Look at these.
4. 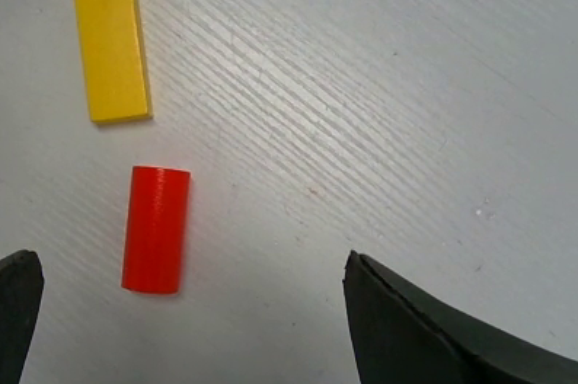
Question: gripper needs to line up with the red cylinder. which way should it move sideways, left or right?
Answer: Left

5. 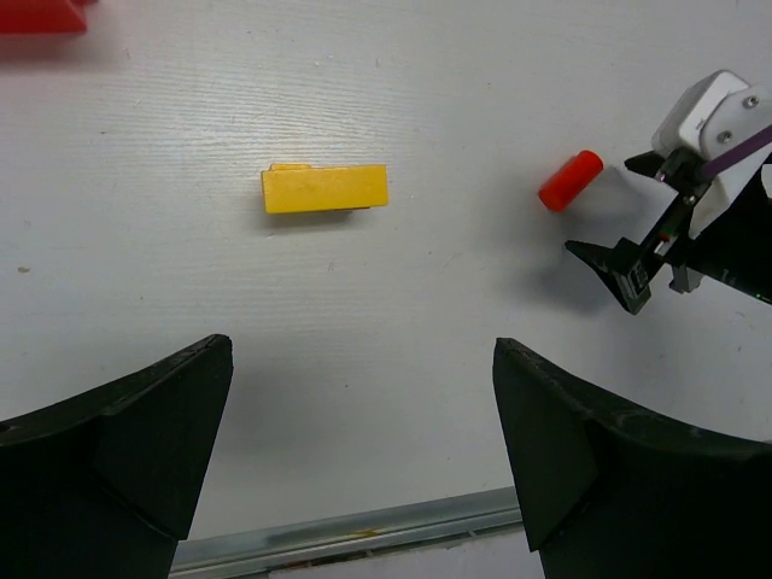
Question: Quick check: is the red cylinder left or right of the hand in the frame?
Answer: Right

